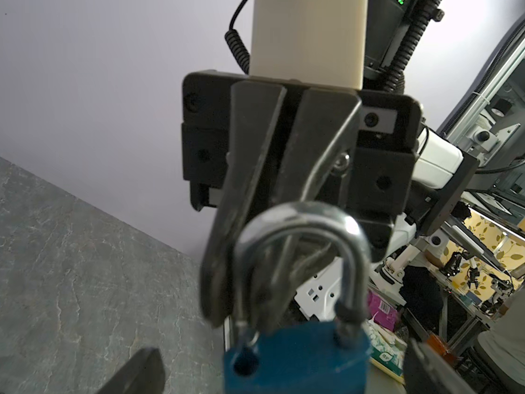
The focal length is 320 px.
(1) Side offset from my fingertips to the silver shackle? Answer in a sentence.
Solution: I need to move sideways to line up with the silver shackle, and the move is 0.7 centimetres to the right.
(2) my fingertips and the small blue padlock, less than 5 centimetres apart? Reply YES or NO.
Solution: YES.
